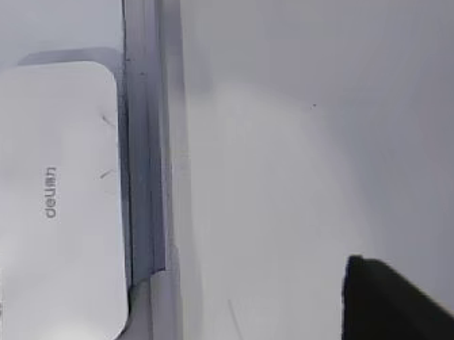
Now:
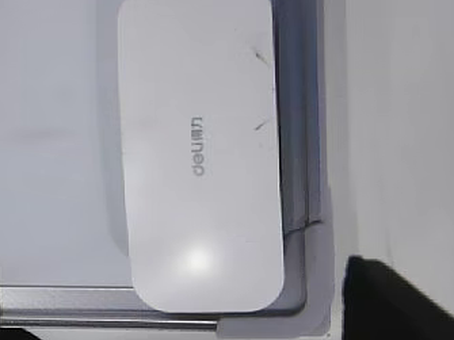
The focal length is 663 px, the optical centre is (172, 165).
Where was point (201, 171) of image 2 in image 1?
[52, 213]
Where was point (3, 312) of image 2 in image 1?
out of view
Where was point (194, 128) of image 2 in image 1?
[48, 176]
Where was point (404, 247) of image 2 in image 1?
[242, 297]
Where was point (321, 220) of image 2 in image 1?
[166, 269]
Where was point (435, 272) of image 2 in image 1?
[270, 320]
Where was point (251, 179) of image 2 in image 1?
[97, 220]
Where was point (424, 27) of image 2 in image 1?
[247, 112]
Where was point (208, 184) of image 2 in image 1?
[58, 226]
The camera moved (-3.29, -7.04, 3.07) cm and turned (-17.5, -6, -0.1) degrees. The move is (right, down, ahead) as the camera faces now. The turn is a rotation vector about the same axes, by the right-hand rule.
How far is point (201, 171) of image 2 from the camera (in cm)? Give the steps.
Match in image 1: (52, 213)
Lens distortion: small
Without the rotation = (52, 213) rotated by (17.5, 6, 0.1) degrees = (121, 8)
Disparity in y = 8 - 171 = -163 px
Pixels from centre = 8 - 165 = -157 px
Depth = (focal length × move down - pixels from centre × move ahead) / disparity = (663 × (-7.04) - (-157) × 3.07) / (-163) = (-4667.52 - (-481.99)) / (-163) = -4185.53 / (-163) = 25.7 cm
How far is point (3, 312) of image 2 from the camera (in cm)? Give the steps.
Match in image 1: out of view, so can't triangulate
Depth by eye ≈ 30.9 cm
